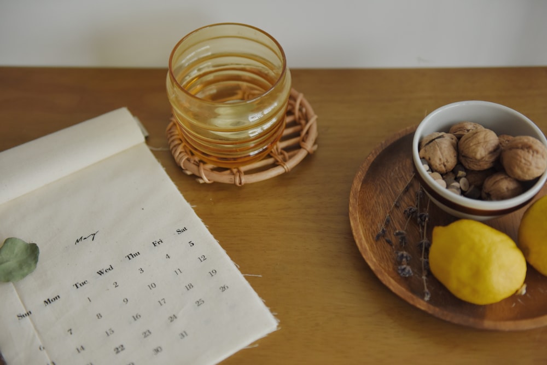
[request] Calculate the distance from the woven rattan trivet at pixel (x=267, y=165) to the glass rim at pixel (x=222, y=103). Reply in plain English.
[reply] The straight-line distance between the woven rattan trivet at pixel (x=267, y=165) and the glass rim at pixel (x=222, y=103) is 8.8 cm.
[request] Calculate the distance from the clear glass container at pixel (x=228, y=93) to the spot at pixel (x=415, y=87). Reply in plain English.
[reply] The straight-line distance between the clear glass container at pixel (x=228, y=93) and the spot at pixel (x=415, y=87) is 17.8 cm.
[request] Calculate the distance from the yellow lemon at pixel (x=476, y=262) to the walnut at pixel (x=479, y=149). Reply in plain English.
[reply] The straight-line distance between the yellow lemon at pixel (x=476, y=262) and the walnut at pixel (x=479, y=149) is 9.5 cm.
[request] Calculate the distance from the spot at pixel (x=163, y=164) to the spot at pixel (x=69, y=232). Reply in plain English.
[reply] The straight-line distance between the spot at pixel (x=163, y=164) and the spot at pixel (x=69, y=232) is 10.4 cm.
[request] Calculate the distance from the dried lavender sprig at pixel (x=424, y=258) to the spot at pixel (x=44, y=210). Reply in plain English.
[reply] The straight-line distance between the dried lavender sprig at pixel (x=424, y=258) and the spot at pixel (x=44, y=210) is 31.0 cm.
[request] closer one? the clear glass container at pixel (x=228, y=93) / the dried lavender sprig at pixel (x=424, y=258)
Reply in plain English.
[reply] Looking at the clear glass container at pixel (x=228, y=93) and the dried lavender sprig at pixel (x=424, y=258), the camera sits closer to the dried lavender sprig.
